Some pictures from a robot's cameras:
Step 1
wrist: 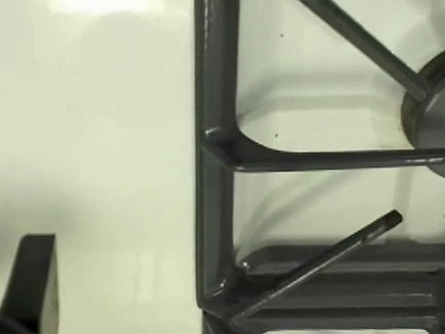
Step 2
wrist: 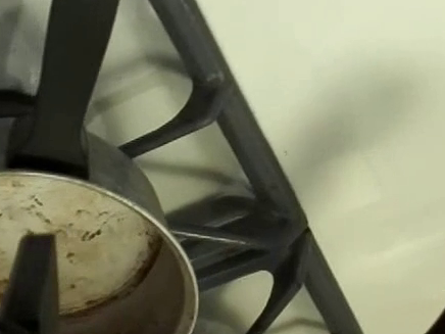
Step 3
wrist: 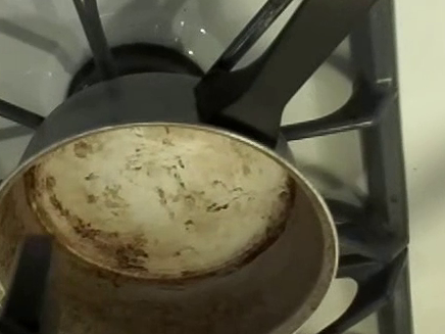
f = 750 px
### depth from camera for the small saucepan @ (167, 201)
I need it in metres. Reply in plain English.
The estimated depth of the small saucepan @ (167, 201) from the camera is 0.385m.

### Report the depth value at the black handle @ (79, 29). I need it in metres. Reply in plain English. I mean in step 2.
The distance from the camera to the black handle @ (79, 29) is 0.258m.

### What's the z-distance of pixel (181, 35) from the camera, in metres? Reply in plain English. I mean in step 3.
The estimated depth of pixel (181, 35) from the camera is 0.391m.

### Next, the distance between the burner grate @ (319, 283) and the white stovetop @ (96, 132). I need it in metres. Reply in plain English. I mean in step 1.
Going straight from the burner grate @ (319, 283) to the white stovetop @ (96, 132) covers 0.151m.

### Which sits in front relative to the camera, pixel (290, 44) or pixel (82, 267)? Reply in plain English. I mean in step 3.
Weighing pixel (290, 44) against pixel (82, 267) for camera distance, the nearer is pixel (290, 44).

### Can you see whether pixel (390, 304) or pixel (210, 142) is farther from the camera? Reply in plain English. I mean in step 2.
Of the two, pixel (390, 304) and pixel (210, 142), the farther is pixel (390, 304).

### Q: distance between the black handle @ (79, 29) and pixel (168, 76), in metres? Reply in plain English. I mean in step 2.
distance from the black handle @ (79, 29) to pixel (168, 76) is roughly 0.123m

